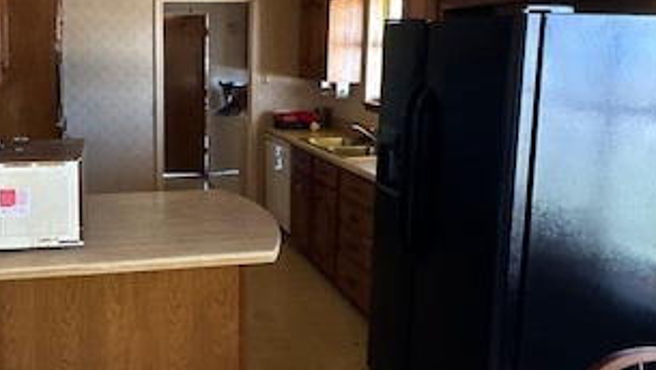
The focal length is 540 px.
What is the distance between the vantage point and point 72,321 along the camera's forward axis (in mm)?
1924

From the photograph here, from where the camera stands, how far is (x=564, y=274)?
2076 mm

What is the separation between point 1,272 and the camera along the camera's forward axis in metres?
1.63

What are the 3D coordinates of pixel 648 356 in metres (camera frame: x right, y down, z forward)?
(0.72, 0.39, 1.60)

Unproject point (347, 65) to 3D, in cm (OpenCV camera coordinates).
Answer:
(11, -94, 427)

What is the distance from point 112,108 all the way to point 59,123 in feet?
3.13

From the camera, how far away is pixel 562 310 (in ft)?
6.90

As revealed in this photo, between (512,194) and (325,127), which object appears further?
(325,127)

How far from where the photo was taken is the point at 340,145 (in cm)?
409

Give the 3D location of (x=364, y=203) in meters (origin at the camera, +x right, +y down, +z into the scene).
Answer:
(0.17, 0.09, 3.35)

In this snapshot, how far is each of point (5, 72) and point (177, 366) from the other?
7.65ft

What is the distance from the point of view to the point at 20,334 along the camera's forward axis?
6.09ft

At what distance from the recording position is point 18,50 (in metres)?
3.23

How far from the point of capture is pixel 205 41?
19.3 ft

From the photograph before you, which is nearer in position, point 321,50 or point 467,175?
point 467,175

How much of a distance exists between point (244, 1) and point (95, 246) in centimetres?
336

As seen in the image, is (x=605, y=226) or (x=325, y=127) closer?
(x=605, y=226)

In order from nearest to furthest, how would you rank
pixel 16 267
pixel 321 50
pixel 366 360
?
pixel 16 267 < pixel 366 360 < pixel 321 50

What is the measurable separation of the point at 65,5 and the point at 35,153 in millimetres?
2895

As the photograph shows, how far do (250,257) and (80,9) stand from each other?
129 inches

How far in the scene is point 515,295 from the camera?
2049 mm

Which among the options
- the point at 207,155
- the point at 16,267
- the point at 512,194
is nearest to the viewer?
the point at 16,267

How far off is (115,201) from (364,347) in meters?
1.60
